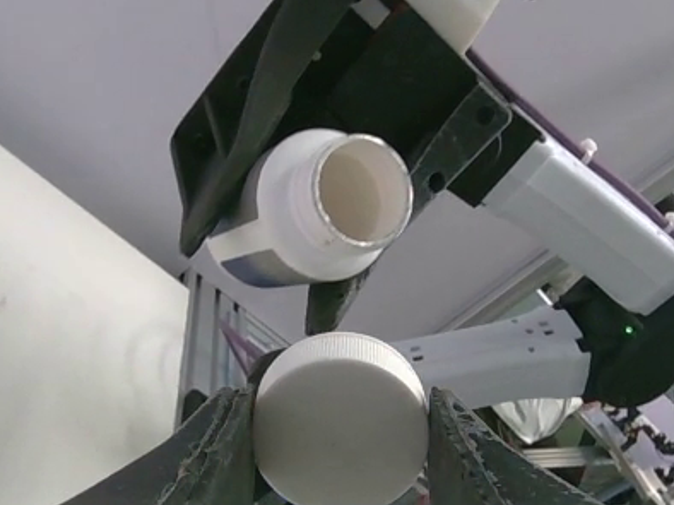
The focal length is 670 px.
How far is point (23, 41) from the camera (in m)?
0.618
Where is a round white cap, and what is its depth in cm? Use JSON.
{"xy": [339, 425], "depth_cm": 14.0}
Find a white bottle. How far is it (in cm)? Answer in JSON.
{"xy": [329, 196], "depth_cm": 20.9}
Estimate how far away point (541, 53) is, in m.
0.694
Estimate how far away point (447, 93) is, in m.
0.273
